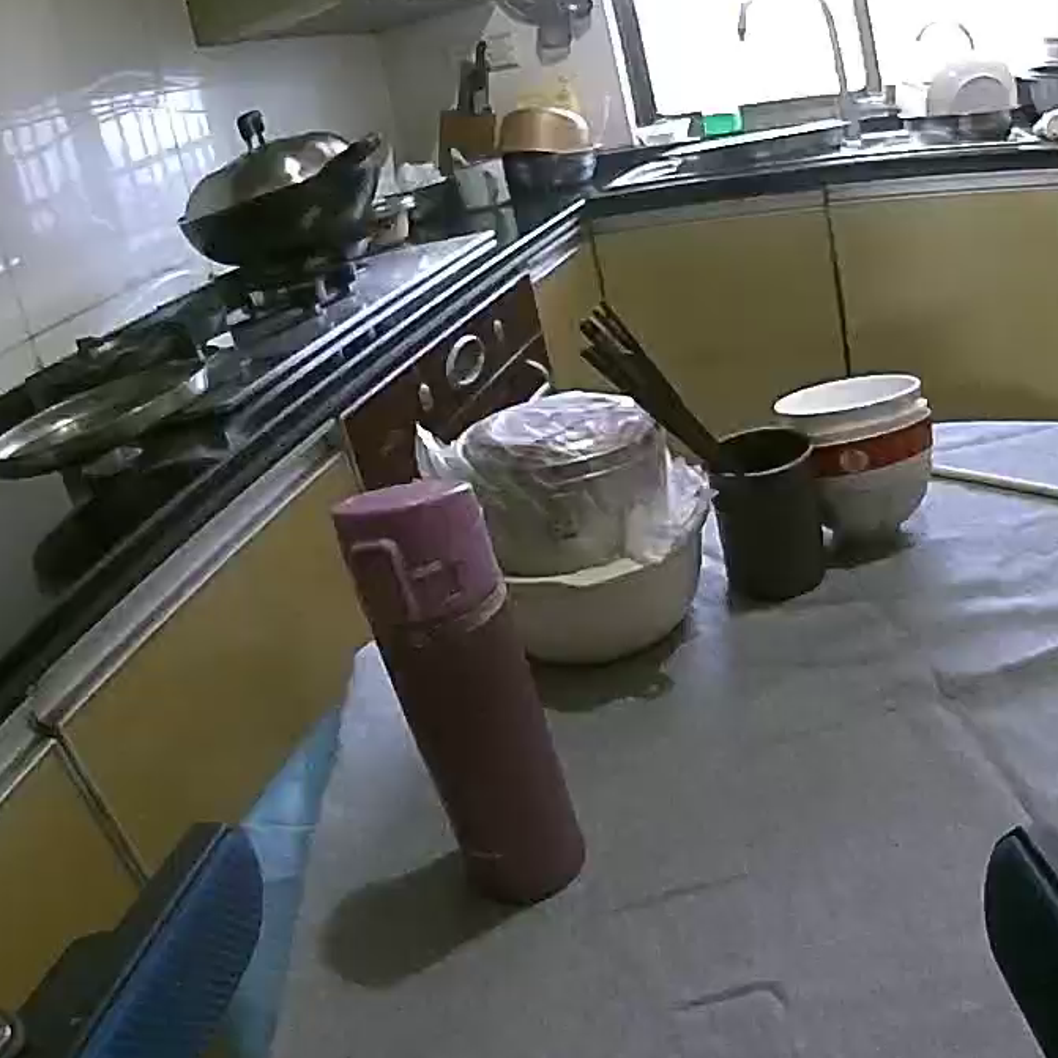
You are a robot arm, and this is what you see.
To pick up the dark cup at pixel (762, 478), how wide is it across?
about 71 millimetres
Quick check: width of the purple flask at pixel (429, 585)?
about 59 millimetres
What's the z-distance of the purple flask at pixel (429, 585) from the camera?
about 389 millimetres
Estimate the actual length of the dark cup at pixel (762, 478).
about 129 millimetres
